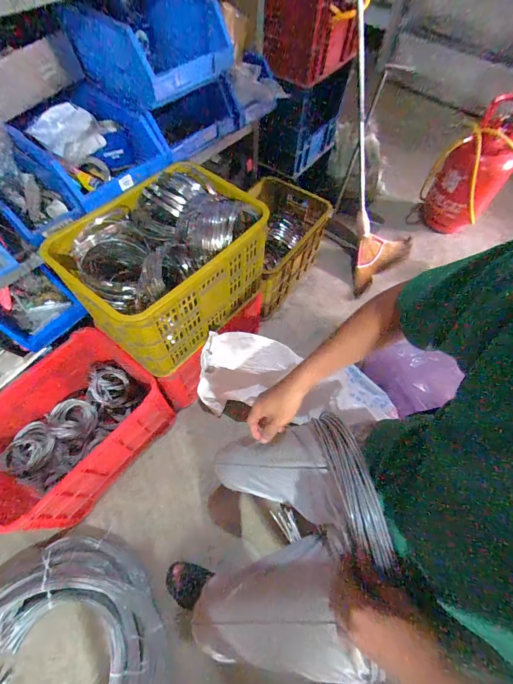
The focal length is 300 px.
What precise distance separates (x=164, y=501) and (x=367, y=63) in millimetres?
1816

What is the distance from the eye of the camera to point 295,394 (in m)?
0.525

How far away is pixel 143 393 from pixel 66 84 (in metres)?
1.020

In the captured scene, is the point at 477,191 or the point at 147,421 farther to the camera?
the point at 477,191

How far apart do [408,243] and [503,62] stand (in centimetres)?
104.9

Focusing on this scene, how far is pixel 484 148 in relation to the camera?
56.72 inches

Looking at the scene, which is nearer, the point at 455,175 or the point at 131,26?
the point at 131,26

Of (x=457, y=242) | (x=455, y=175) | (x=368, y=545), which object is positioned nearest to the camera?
(x=368, y=545)

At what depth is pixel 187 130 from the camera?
114.5 cm

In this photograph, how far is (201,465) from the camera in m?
1.222

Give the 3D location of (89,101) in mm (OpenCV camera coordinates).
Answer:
(-535, -766, 1027)

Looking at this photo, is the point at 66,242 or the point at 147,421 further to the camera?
the point at 147,421

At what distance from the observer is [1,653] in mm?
810

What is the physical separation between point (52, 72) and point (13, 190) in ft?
1.457

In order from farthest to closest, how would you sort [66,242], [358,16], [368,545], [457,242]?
[457,242] → [358,16] → [66,242] → [368,545]

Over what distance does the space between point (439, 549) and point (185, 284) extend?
71.8 centimetres

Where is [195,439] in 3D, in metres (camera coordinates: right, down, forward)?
(-0.258, 0.417, 1.259)

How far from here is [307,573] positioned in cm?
46.0

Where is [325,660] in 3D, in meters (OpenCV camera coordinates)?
(0.096, 0.448, 0.401)

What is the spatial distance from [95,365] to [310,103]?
1.342 meters

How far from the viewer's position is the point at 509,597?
1.076 feet

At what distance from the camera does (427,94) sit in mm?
1672

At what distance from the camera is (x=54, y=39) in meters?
0.868
